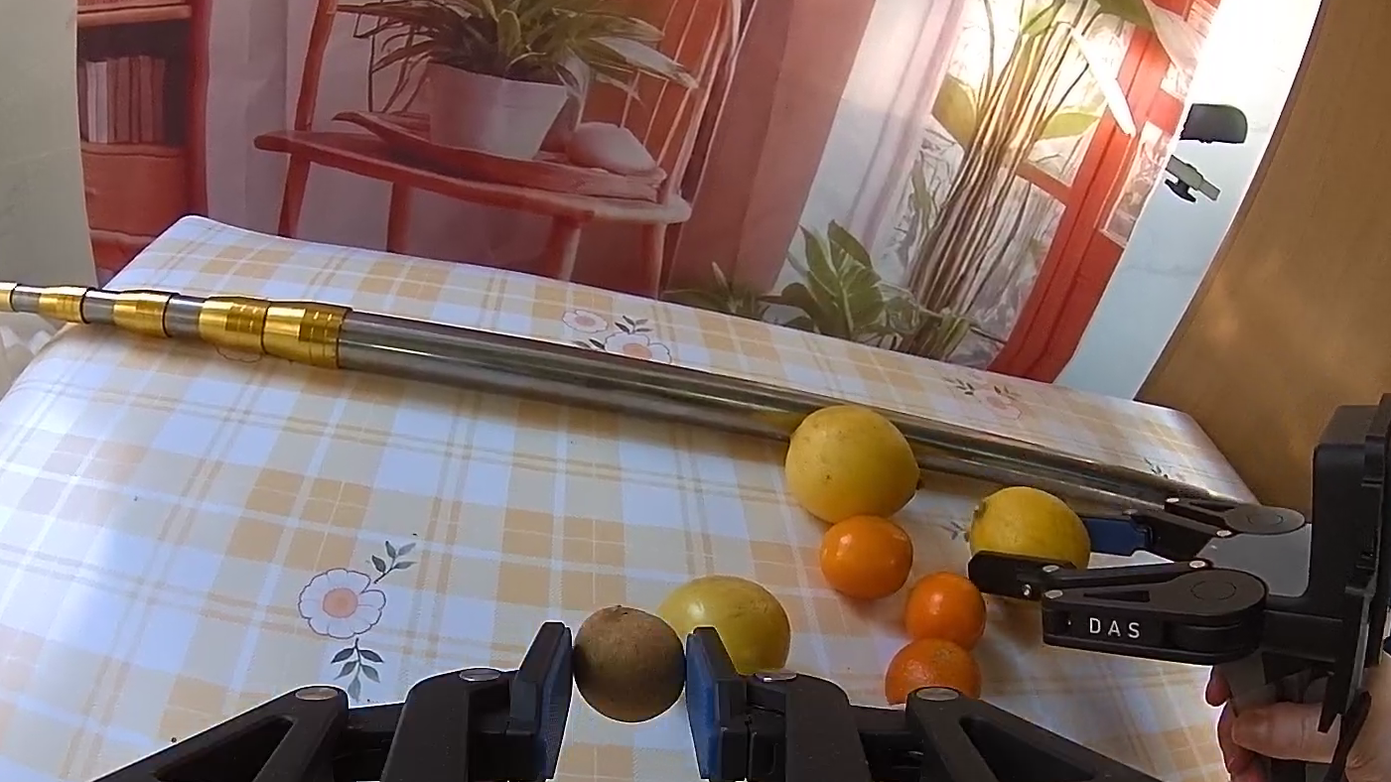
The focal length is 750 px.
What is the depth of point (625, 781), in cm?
22.1
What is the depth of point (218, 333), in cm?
32.4
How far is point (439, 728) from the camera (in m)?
0.085
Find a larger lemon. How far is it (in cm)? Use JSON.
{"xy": [750, 620], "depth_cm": 22.8}
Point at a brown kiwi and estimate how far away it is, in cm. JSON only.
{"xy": [628, 665], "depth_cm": 13.5}
